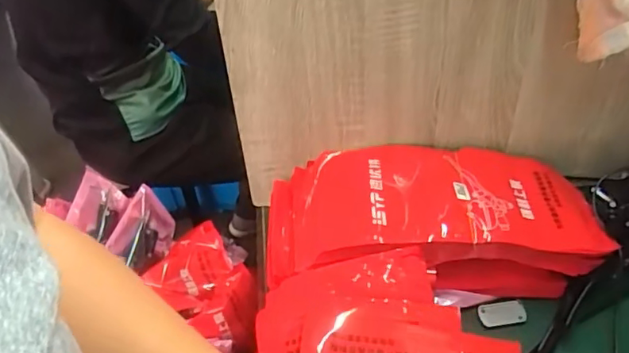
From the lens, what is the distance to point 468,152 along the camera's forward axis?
0.695 metres

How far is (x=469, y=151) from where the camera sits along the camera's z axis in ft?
2.280

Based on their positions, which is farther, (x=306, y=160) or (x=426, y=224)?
(x=306, y=160)

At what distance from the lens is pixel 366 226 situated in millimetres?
607

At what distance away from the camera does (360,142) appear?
697 millimetres

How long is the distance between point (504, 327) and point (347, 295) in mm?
190

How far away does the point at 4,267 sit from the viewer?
16.4 centimetres

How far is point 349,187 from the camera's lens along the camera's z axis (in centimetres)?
66.8

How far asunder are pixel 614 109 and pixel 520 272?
249 mm

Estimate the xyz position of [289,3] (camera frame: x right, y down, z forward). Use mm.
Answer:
(-26, -183, 576)

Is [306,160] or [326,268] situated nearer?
[326,268]

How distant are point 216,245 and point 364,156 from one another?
368mm

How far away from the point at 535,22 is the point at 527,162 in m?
0.175

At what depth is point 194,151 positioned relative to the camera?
1087 mm

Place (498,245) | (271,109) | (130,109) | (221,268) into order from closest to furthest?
(498,245)
(271,109)
(221,268)
(130,109)

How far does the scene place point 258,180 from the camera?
724mm

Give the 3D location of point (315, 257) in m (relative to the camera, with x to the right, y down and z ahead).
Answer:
(0.001, 0.091, 0.610)

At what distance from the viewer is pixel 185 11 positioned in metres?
0.889

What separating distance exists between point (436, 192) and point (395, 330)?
172 millimetres

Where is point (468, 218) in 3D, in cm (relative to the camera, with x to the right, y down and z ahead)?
(17.0, 4.7, 60.1)

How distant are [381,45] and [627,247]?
377 millimetres

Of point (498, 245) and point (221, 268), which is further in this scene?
point (221, 268)

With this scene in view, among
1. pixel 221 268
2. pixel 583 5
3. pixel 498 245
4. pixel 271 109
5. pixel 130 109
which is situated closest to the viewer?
pixel 583 5
